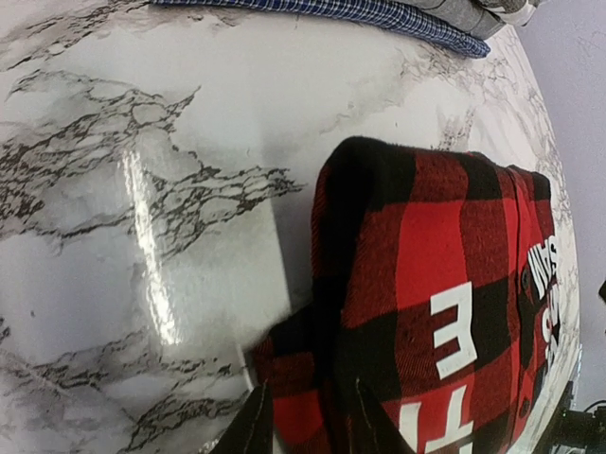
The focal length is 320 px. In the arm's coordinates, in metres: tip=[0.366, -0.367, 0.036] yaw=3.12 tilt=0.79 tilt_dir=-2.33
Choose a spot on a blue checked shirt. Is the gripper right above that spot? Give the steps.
Blue checked shirt: pixel (401, 18)
Spot straight below the gripper: (287, 386)
Offset right in the picture ≈ 0.075 m
Offset up in the picture ≈ 0.193 m
Picture right, in the arm's axes = (cos(yaw), sin(yaw)) = (cos(3.12), sin(3.12)) = (-1.000, 0.022)
Picture up, in the arm's axes = (-sin(yaw), cos(yaw)) = (-0.022, -1.000)
Move = offset right × picture right + offset up × picture up = 0.075 × (-1.000, 0.022) + 0.193 × (-0.022, -1.000) = (-0.079, -0.191) m
Goal = tip + move = (0.366, -0.367) + (-0.079, -0.191) = (0.287, -0.558) m
Distance to move = √((-0.079)² + (-0.191)²) = 0.207 m
Lined up (within 0.02 m)? 0.207 ≥ 0.02, so no
